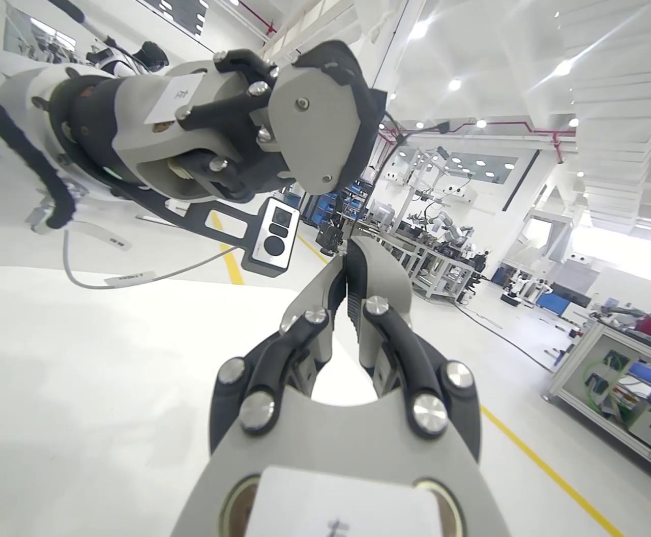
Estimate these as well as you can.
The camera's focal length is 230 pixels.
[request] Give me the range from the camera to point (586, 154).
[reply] 486 cm
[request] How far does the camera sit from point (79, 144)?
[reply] 12 cm
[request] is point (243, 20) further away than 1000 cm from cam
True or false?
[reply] false
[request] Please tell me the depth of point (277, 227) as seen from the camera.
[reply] 20 cm
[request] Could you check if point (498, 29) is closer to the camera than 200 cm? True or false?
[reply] false
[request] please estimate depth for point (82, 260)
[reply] 142 cm
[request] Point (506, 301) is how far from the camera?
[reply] 607 cm
